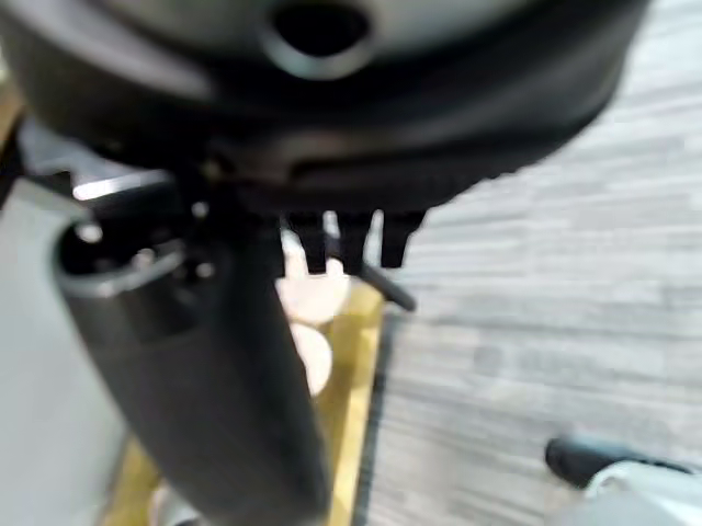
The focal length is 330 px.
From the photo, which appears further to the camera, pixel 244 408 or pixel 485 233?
pixel 485 233

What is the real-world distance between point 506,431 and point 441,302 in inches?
9.41

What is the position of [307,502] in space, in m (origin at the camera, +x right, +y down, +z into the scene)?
(-0.012, 0.064, 0.092)

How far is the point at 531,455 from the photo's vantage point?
0.499 meters

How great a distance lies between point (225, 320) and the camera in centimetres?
6.2

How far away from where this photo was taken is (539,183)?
612 millimetres

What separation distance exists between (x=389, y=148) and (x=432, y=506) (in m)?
0.661

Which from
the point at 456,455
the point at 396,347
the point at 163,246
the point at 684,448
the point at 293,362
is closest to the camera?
the point at 163,246

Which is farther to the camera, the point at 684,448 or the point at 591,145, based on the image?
the point at 591,145

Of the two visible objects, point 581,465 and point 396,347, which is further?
point 396,347

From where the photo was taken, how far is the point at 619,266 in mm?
508

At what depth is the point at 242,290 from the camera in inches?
2.57

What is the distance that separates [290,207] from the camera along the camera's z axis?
0.223ft

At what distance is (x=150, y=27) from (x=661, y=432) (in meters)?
0.627

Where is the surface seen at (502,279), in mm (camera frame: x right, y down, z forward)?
(276, 11, 597)

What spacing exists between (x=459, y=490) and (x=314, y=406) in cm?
57.7

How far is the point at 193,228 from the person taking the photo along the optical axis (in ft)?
0.203

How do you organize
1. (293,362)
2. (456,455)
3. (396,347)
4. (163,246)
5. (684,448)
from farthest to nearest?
(396,347) > (456,455) > (684,448) > (293,362) > (163,246)

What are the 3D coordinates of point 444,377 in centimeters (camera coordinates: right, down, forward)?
(17.3, 19.0, 60.4)

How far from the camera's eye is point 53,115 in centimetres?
4.7

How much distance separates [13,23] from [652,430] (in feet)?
2.094

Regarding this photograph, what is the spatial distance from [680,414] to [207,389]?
1.975ft

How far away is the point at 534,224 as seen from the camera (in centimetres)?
59.5
